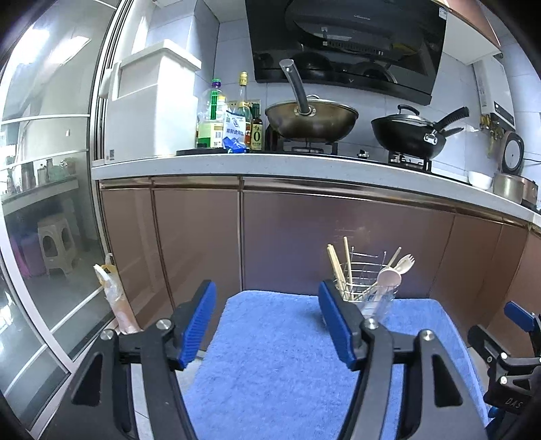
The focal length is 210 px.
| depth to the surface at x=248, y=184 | 0.451m |
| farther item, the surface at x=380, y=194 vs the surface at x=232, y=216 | The surface at x=232, y=216 |
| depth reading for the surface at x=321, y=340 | 0.370m |
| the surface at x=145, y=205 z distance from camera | 0.515m |
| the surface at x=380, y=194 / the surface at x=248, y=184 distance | 0.294m |
